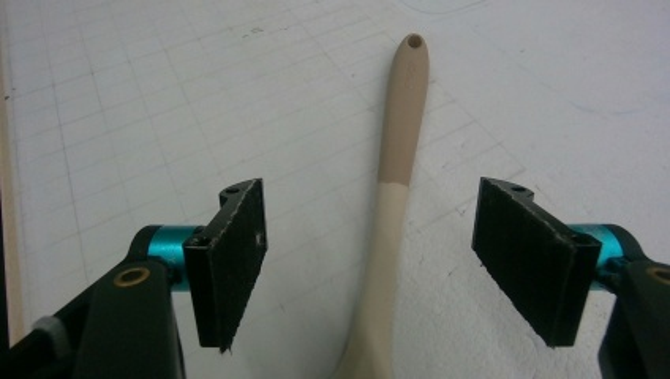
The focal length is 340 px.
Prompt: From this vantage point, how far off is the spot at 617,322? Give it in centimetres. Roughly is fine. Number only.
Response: 6

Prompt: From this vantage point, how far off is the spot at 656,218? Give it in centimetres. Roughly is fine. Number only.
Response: 17

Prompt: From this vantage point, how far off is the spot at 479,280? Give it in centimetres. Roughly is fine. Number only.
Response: 15

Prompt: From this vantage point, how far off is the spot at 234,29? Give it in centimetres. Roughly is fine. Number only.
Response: 24

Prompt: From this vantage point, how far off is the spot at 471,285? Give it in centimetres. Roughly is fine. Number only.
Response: 15

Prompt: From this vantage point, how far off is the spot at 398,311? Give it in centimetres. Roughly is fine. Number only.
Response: 14

